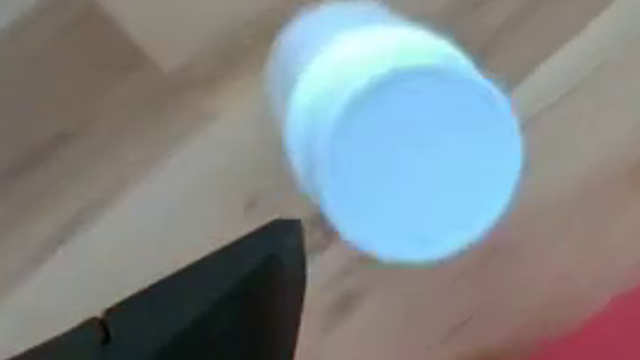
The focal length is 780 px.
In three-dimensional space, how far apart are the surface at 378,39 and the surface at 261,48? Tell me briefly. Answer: About 5.8 cm.
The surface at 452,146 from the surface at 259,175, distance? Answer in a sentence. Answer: I'd say 7.9 cm.
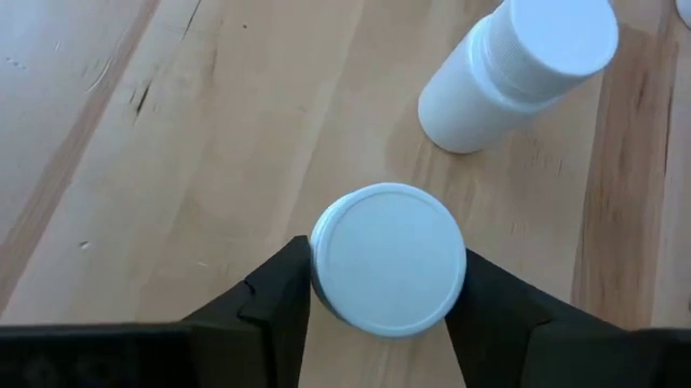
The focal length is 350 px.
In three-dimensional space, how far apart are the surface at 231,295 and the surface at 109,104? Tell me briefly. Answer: About 12.4 cm.
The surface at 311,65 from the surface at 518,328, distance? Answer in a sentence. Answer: I'd say 14.0 cm.
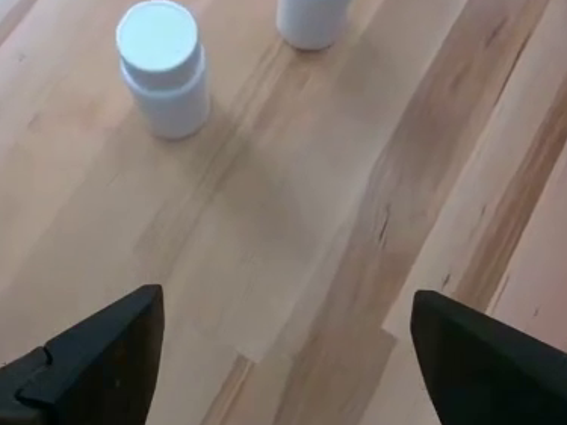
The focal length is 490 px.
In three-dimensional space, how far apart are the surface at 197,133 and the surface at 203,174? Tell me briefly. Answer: About 2.4 cm.
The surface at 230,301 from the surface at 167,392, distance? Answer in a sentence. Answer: I'd say 5.5 cm.
